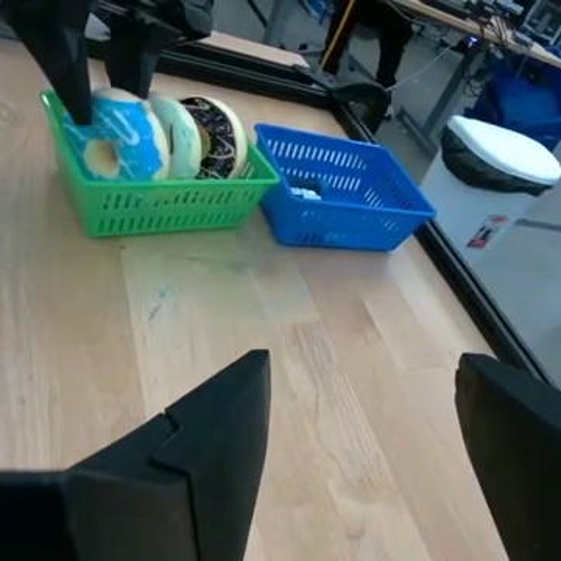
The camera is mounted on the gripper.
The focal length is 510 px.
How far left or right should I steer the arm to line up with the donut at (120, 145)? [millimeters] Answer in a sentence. For the fingers to line up with the donut at (120, 145), the hand should shift 138 mm to the left.
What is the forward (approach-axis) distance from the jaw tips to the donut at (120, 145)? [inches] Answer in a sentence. Along where the gripper points, the separation between its tips and the donut at (120, 145) is 9.7 in.
